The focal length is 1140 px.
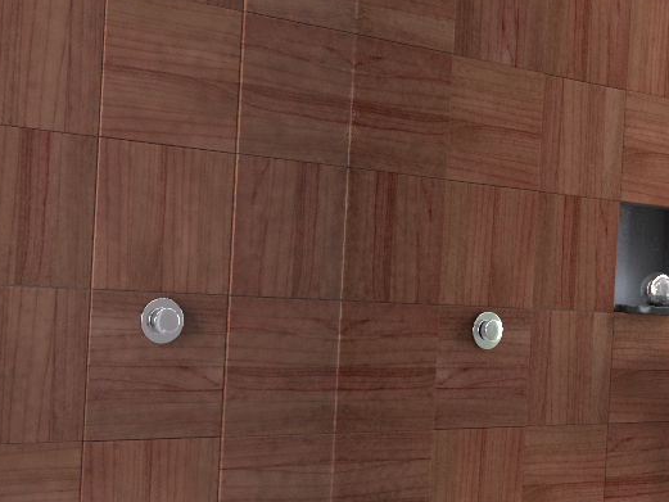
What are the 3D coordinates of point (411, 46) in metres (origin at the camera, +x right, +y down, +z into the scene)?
(0.17, -0.45, 2.53)

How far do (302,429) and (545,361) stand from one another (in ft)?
2.48

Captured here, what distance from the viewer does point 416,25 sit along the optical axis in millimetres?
2523

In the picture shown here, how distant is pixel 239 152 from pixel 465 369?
28.2 inches

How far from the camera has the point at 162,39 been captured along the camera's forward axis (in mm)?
2481

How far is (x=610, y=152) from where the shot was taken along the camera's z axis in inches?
78.5

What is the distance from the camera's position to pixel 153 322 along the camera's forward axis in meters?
2.44

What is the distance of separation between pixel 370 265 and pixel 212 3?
2.23 ft

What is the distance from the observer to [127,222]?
8.00 feet

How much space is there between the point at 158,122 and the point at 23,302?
0.48 m

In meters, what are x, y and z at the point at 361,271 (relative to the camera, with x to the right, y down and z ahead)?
(0.06, 0.05, 2.65)

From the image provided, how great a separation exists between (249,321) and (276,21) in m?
0.69

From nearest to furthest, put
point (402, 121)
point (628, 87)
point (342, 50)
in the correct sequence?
point (628, 87) → point (402, 121) → point (342, 50)

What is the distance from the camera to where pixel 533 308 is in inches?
84.2

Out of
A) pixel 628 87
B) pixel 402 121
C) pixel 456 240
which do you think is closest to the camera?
pixel 628 87

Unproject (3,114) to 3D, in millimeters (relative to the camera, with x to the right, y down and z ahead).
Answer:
(-656, -269, 2308)

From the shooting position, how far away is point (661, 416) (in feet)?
6.08

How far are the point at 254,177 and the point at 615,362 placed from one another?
0.99 m

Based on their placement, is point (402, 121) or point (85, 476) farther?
point (402, 121)

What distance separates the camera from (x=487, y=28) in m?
2.31

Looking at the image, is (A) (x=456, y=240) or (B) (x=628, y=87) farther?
(A) (x=456, y=240)

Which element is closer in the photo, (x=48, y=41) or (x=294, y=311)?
(x=48, y=41)

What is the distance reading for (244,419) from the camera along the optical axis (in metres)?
2.58
